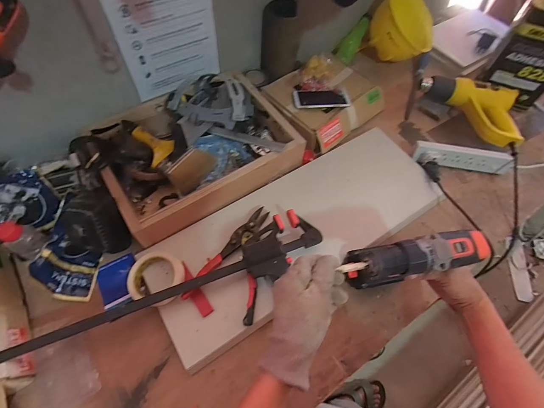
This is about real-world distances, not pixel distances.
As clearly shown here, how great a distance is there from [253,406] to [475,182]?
72.4cm

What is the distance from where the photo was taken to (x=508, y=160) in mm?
709

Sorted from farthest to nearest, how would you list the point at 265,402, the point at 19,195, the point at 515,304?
1. the point at 515,304
2. the point at 19,195
3. the point at 265,402

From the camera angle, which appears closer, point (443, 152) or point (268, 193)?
point (443, 152)

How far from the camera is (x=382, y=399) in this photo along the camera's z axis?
1.17m

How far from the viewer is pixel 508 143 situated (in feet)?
2.38

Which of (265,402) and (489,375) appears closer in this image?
(265,402)

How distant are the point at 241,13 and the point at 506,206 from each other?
2.479 feet

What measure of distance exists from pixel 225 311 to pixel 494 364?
41.8 cm

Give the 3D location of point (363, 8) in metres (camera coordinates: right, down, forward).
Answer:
(0.275, -0.591, 0.886)

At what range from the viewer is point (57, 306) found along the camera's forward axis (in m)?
0.55

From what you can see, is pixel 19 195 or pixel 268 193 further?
pixel 268 193

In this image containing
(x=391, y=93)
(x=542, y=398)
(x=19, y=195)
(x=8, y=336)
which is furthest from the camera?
(x=391, y=93)

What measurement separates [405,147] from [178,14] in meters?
0.62

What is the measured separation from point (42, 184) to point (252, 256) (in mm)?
414

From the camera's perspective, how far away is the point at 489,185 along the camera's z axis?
0.73 m

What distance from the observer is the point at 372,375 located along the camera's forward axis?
4.036 feet

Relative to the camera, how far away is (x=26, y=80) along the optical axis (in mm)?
524

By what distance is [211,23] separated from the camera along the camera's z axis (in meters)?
0.64

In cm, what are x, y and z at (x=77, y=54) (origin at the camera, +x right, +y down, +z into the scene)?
(-36.3, -27.9, 54.6)

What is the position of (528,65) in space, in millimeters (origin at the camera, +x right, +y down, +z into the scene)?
(683, -370, 780)

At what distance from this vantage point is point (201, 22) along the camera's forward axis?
629 millimetres

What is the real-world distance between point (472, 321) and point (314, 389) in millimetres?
279
